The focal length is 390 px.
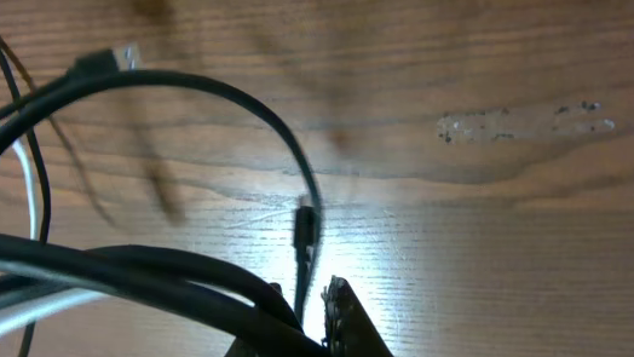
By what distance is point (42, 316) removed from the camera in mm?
298

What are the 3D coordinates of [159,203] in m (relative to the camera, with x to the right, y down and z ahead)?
(-0.102, 0.016, 0.249)

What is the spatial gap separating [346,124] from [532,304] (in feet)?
0.484

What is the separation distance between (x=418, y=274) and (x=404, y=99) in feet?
0.335

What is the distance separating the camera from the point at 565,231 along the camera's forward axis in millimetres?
212

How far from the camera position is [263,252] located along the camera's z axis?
0.247 metres

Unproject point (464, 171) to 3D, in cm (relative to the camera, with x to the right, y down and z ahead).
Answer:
(7.8, -0.4, 21.1)

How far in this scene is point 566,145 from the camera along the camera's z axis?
7.85 inches

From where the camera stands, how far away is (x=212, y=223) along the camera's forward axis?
24.7 cm

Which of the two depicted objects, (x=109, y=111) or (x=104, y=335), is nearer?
(x=109, y=111)

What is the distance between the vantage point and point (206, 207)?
0.800 ft

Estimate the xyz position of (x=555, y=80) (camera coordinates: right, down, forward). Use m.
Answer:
(0.114, -0.047, 0.191)

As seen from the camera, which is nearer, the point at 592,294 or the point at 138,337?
the point at 592,294

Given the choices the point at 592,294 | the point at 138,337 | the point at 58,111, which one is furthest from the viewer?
the point at 138,337

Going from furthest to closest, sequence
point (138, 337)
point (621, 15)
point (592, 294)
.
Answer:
point (138, 337), point (592, 294), point (621, 15)

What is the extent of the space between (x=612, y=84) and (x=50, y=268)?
0.753 feet

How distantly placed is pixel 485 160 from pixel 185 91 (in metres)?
0.169

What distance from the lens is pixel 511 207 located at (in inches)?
8.40

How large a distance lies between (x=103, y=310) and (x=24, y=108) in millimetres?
153

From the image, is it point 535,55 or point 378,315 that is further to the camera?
point 378,315

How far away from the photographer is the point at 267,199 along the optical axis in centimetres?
23.5

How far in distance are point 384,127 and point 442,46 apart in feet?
0.159

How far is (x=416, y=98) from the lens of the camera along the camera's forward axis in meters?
0.204
